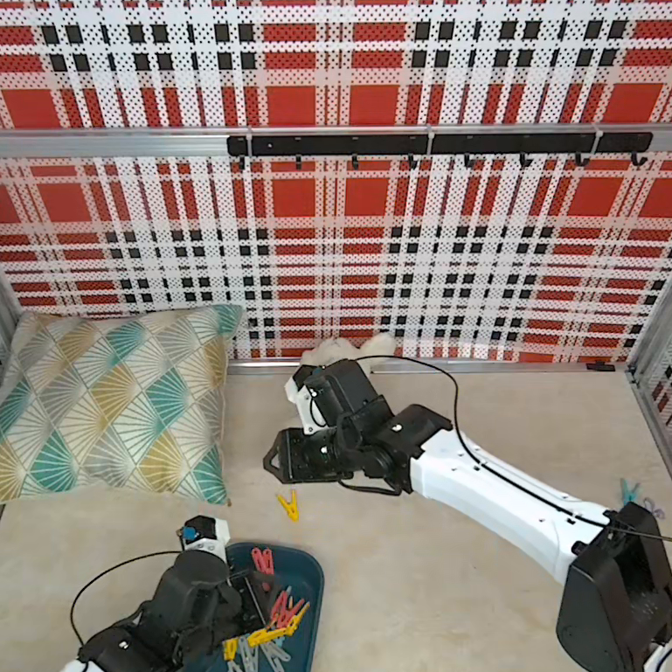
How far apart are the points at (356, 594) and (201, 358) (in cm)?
45.4
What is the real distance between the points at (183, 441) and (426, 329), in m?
0.558
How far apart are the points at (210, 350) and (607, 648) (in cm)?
76.8
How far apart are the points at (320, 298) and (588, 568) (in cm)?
80.7
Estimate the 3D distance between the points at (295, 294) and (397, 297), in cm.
18.9
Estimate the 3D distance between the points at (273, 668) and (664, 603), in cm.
50.8
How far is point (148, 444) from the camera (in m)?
0.936
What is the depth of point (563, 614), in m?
0.532
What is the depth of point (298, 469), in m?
0.771
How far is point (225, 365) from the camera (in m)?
1.123
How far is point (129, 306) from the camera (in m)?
1.192
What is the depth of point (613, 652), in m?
0.510
